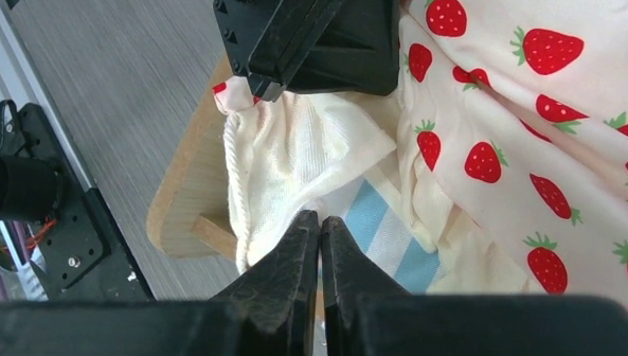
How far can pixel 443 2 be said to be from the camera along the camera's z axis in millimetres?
159

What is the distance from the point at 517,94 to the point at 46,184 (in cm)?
44.3

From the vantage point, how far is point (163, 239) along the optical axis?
0.829ft

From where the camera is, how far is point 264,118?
24.0 cm

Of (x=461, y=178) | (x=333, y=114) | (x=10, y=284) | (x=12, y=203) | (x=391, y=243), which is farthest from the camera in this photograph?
(x=10, y=284)

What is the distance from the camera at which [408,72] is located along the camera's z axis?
7.65 inches

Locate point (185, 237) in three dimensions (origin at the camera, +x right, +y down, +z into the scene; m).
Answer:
(-0.074, 0.035, 0.269)

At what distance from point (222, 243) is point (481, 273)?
14.1 cm

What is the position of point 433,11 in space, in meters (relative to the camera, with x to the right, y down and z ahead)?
(0.044, -0.061, 0.164)

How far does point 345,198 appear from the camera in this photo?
0.846 ft

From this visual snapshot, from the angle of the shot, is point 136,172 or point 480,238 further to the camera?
point 136,172

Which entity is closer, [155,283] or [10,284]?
[155,283]

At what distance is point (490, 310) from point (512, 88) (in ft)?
0.426

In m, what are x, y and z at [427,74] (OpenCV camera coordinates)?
(0.045, -0.041, 0.179)

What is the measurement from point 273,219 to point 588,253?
148mm

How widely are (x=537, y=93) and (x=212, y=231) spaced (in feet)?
0.614

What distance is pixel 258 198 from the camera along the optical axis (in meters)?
0.242

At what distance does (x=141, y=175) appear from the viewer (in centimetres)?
44.3

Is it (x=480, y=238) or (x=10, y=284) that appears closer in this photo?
(x=480, y=238)

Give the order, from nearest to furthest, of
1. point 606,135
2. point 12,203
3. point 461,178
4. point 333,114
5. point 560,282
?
1. point 606,135
2. point 560,282
3. point 461,178
4. point 333,114
5. point 12,203

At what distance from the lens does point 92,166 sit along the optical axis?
46.7cm

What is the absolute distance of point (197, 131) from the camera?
242 millimetres

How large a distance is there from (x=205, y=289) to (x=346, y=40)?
11.19 inches
